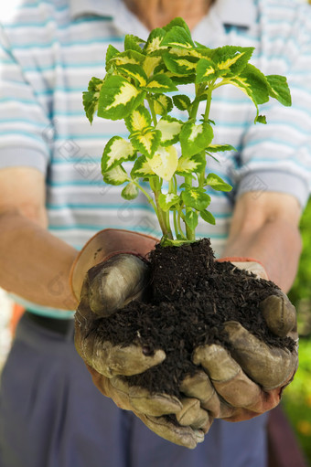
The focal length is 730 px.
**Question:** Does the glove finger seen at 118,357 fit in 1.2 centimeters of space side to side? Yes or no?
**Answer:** No.

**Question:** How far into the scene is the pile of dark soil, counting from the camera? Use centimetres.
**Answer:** 66.0 centimeters.

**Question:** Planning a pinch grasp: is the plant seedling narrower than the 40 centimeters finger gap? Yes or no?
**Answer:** Yes.

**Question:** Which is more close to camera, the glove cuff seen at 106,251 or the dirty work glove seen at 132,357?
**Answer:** The dirty work glove.

